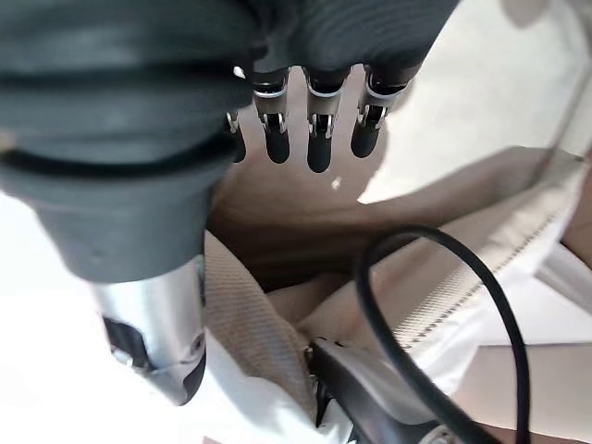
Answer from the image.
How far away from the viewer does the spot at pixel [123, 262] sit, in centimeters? Depth: 8.8 cm.
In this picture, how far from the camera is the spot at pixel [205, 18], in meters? The spot at pixel [205, 18] sits about 0.062 m away.
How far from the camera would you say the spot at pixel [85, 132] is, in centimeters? 6.2 cm from the camera.
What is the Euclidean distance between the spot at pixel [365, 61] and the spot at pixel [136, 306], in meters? I get 0.119 m.
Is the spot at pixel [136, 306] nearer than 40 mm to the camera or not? no
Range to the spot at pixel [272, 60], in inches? 3.9 in.
